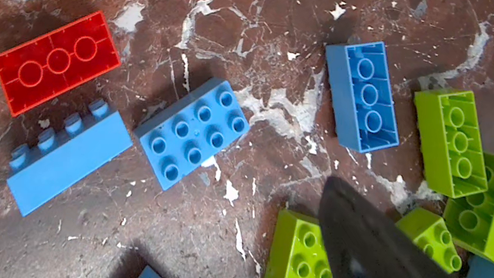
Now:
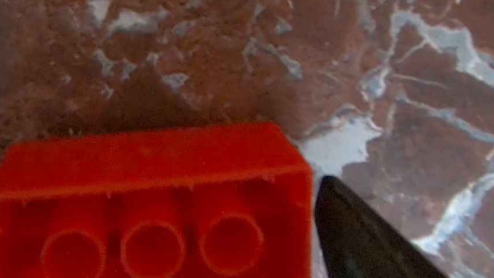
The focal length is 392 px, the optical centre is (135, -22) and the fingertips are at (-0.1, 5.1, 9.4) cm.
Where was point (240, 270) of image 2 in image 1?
[91, 57]
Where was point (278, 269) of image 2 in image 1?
[105, 53]
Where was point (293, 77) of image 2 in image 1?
out of view
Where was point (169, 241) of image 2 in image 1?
[63, 55]
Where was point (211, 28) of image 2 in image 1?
out of view
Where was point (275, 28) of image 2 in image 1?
out of view
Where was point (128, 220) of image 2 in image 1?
[47, 52]
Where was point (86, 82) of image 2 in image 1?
[20, 25]
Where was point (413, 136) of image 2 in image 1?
[157, 3]
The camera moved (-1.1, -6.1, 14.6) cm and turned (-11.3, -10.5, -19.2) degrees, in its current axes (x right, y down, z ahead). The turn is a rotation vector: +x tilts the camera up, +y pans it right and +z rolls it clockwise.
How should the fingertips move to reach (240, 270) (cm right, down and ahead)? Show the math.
Match in image 1: (91, 57)
Lens distortion: small
With the camera's turn undone = (91, 57) rotated by (11.3, 10.5, 19.2) degrees = (152, -27)
Parallax in y = -27 − 270 = -297 px
Pixels from centre = -27 − (-22) = -5 px
Depth = (focal length × move down − pixels from centre × move ahead) / parallax = (392 × (-6.1) − (-5) × 14.6) / (-297) = (-2391.2 − (-73)) / (-297) = -2318.2 / (-297) = 7.8 cm
Right of the camera ≈ 2.1 cm
Down from the camera ≈ 5.4 cm
Offset = (right, down, depth) − fingertips = (2.1, 5.4, 7.8) − (-0.1, 5.1, 9.4) = (2.2, 0.3, -1.6) cm
Would closing now pinch that exact spot? maybe
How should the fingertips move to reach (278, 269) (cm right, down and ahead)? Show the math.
Match in image 1: (105, 53)
Lens distortion: small
With the camera's turn undone = (105, 53) rotated by (11.3, 10.5, 19.2) degrees = (166, -26)
Parallax in y = -26 − 269 = -295 px
Pixels from centre = -26 − (-22) = -4 px
Depth = (focal length × move down − pixels from centre × move ahead) / parallax = (392 × (-6.1) − (-4) × 14.6) / (-295) = (-2391.2 − (-58.4)) / (-295) = -2332.8 / (-295) = 7.9 cm
Right of the camera ≈ 2.9 cm
Down from the camera ≈ 5.5 cm
Offset = (right, down, depth) − fingertips = (2.9, 5.5, 7.9) − (-0.1, 5.1, 9.4) = (3.0, 0.4, -1.5) cm
Would closing now pinch that exact spot? maybe
